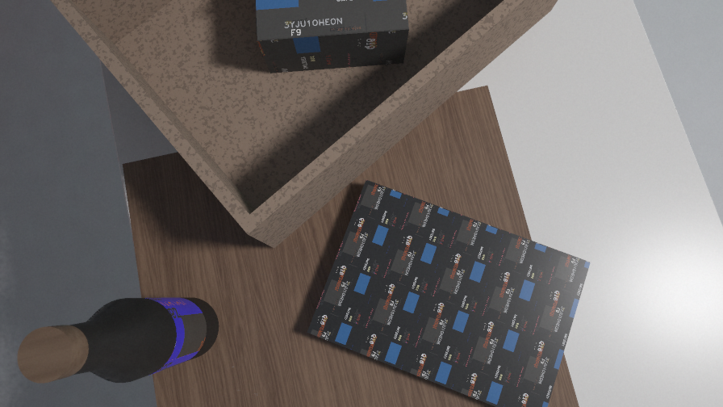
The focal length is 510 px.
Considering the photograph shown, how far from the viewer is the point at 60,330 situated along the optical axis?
280 millimetres

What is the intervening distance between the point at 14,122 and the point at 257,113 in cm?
119.1

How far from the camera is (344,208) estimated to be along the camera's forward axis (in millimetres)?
525

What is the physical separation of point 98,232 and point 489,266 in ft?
3.818

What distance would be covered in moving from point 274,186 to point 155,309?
0.191 metres

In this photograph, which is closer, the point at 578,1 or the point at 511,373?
the point at 511,373

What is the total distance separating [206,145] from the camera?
535 mm

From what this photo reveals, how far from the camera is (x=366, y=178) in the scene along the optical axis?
53.1cm

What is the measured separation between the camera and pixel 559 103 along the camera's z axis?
1.786 feet

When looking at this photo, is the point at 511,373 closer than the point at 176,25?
Yes

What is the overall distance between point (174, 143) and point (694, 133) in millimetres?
1420

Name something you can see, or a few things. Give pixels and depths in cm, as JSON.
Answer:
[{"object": "book", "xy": [450, 299], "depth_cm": 48.8}, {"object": "bottle", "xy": [122, 341], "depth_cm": 33.2}]

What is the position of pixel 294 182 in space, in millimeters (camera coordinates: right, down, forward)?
(-54, -17, 408)

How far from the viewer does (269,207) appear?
15.91 inches

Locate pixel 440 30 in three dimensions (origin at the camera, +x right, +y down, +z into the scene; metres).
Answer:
(0.087, -0.191, 0.557)

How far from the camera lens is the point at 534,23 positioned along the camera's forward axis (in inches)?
21.72

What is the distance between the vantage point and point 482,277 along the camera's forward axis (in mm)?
491

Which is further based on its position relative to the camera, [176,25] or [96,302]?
[96,302]
